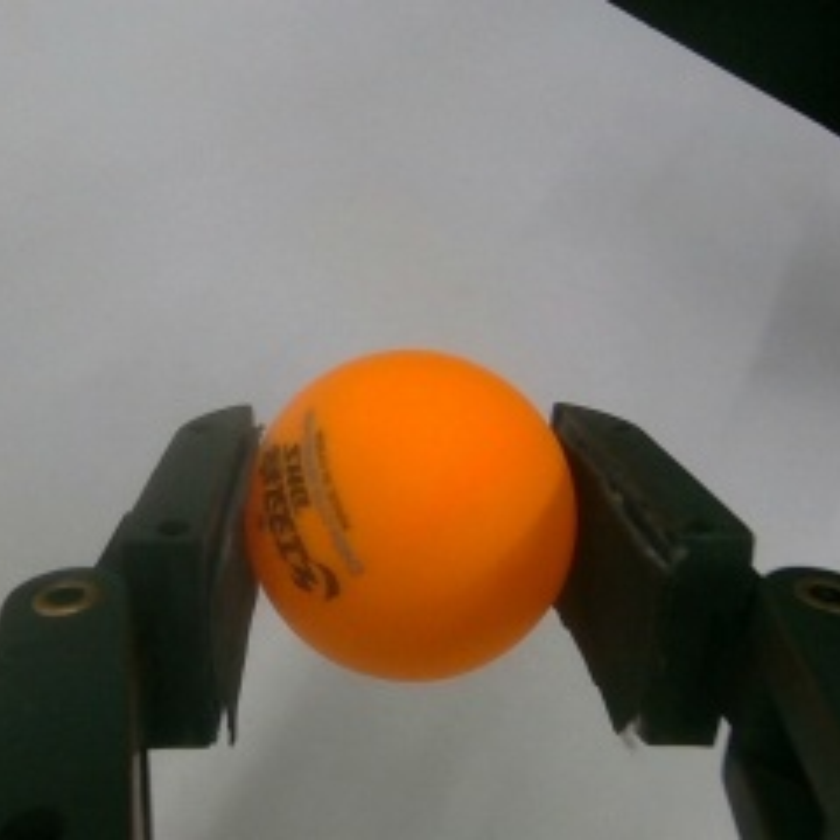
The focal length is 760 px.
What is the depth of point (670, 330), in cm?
27.8
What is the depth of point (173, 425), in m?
0.21
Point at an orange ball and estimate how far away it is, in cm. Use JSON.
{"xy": [414, 495], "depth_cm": 7.1}
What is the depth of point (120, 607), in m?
0.07
